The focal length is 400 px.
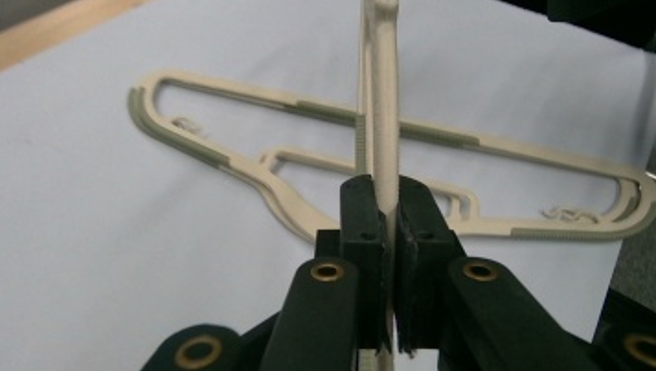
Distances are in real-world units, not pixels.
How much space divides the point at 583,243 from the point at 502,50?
22.0 centimetres

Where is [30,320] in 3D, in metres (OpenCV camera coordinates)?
(-0.170, 0.077, 0.231)

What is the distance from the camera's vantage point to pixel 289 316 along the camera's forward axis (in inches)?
2.38

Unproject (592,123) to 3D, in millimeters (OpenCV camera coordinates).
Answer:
(229, -53, 336)

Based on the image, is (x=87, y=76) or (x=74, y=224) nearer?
(x=74, y=224)

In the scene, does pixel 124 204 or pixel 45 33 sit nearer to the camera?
pixel 124 204

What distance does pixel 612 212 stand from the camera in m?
0.278

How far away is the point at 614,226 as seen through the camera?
0.879ft

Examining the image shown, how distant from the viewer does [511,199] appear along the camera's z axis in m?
0.289

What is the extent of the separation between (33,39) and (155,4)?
127 mm

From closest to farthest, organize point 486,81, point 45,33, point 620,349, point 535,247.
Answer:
point 620,349
point 535,247
point 486,81
point 45,33

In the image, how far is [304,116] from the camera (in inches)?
13.17

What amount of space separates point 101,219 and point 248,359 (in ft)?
0.831

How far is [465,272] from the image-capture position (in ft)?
0.231

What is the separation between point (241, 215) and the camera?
0.905 feet

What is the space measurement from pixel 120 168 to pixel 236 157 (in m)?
0.086

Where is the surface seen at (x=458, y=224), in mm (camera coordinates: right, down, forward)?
(89, 27, 270)

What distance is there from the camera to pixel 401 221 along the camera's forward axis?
0.285 feet

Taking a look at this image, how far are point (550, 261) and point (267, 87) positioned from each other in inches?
10.33

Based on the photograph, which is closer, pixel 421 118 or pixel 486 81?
pixel 421 118

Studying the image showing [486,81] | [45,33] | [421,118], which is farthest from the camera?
[45,33]

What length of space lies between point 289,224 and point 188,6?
29.8 cm

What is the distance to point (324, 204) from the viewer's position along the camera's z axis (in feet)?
0.928
